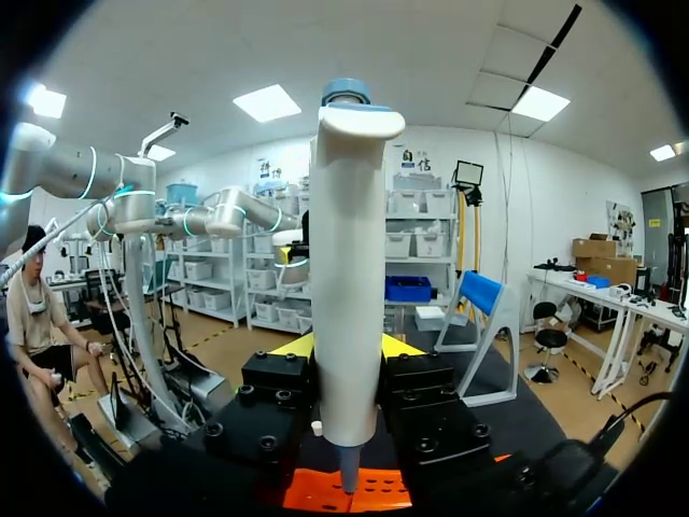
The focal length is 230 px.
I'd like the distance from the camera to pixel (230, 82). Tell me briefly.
Pixel (230, 82) sits 1.536 m from the camera.

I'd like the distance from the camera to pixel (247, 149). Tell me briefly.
Pixel (247, 149) sits 3.093 m from the camera.

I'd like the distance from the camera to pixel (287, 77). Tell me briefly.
Pixel (287, 77) sits 1.624 m from the camera.

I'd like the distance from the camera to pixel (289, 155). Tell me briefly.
Pixel (289, 155) sits 2.929 m from the camera.

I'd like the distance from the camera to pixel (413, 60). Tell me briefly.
Pixel (413, 60) sits 1.368 m from the camera.

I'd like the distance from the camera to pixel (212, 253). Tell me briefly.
Pixel (212, 253) sits 2.585 m from the camera.

